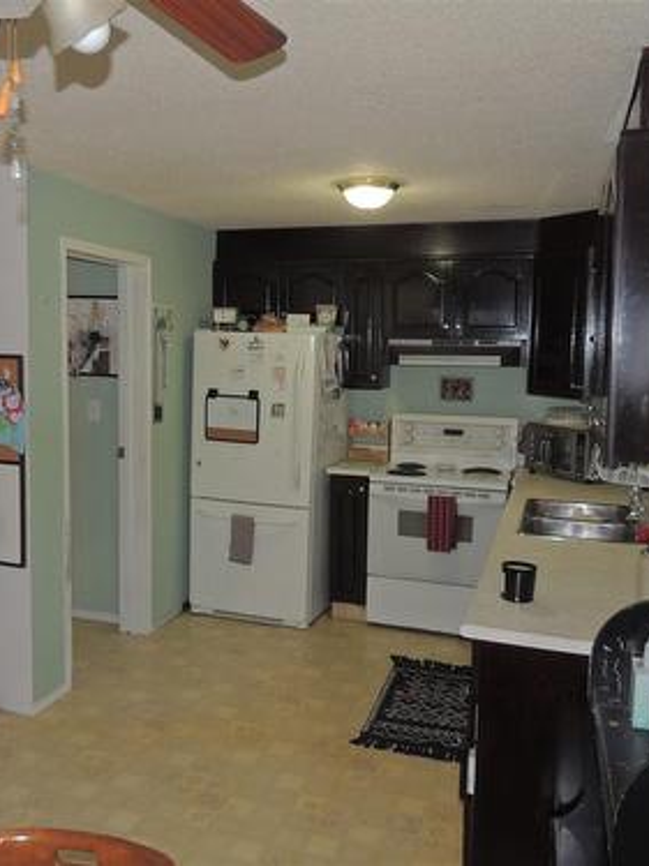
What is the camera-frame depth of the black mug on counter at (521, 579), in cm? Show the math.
Edge pixels: (518, 560), (518, 604)
Actual span across the line of sight ~ 12.9 cm
Span in pixels = 604 - 560 = 44 px
Focal length ~ 810 px
Distance = focal length * actual span / span in pixels = 810 * 12.9 / 44 = 237.5 cm
